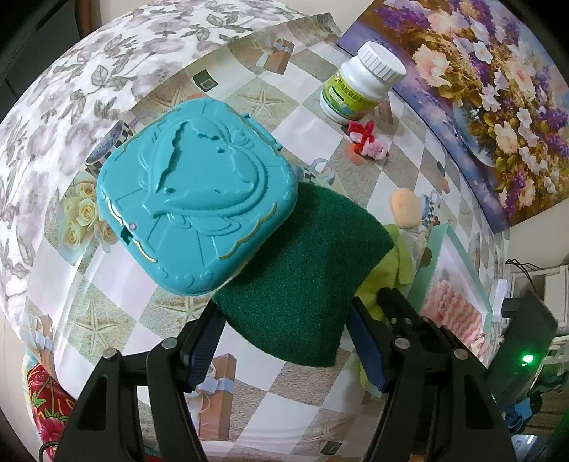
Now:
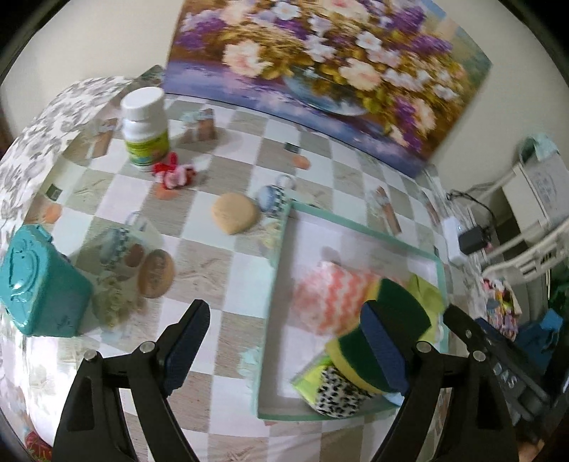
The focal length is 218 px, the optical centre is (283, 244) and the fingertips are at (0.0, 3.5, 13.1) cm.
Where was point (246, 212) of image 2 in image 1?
[417, 215]
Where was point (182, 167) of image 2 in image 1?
[380, 142]
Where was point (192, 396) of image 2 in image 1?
[327, 370]
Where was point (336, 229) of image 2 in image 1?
[454, 257]
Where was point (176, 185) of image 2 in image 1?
[372, 156]
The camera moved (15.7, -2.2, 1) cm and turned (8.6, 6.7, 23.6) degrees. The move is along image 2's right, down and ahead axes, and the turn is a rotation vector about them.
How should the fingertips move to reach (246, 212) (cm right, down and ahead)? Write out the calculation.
Same point in image 1: (417, 215)
Lens distortion: too large to triangulate
Depth by eye ≈ 24.0 cm
Right of the camera = (x − centre x) × depth / focal length = (246 − 283) × 24.0 / 218 = -4.1 cm
Down from the camera = (y − centre y) × depth / focal length = (212 − 244) × 24.0 / 218 = -3.5 cm
From the fingertips = (right, down, depth) − fingertips = (-4.1, -3.5, 24.0) − (0.0, 3.5, 13.1) = (-4.1, -7.0, 10.9) cm
Between the fingers? no
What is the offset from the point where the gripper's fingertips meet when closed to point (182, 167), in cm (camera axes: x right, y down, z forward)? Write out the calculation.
Same point in image 1: (380, 142)
Lens distortion: too large to triangulate
Depth by eye ≈ 22.2 cm
Right of the camera ≈ -11.7 cm
Down from the camera ≈ -8.9 cm
From the fingertips = (right, down, depth) − fingertips = (-11.7, -8.9, 22.2) − (0.0, 3.5, 13.1) = (-11.7, -12.4, 9.1) cm
Between the fingers? no
